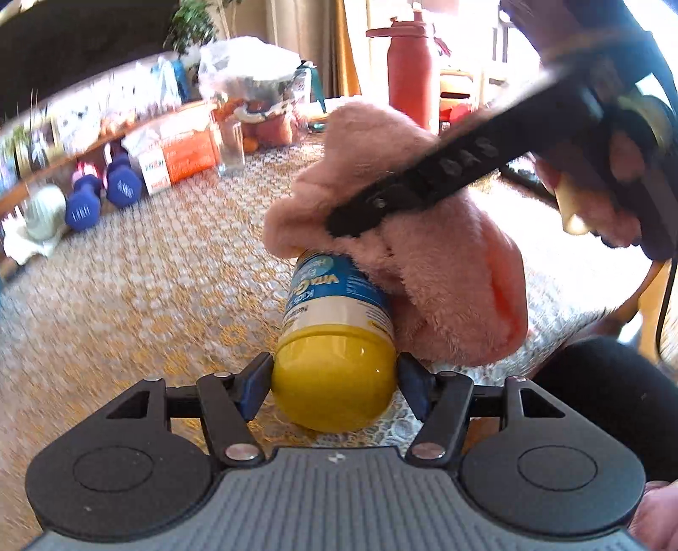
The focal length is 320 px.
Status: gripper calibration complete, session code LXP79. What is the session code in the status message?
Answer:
LXP79
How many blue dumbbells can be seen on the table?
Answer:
There are two blue dumbbells.
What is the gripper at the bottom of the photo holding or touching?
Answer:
It has a yellow bottle with a blue and white label between its jaws.
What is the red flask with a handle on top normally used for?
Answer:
Carrying drinks
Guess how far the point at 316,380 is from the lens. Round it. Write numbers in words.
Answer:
Five inches.
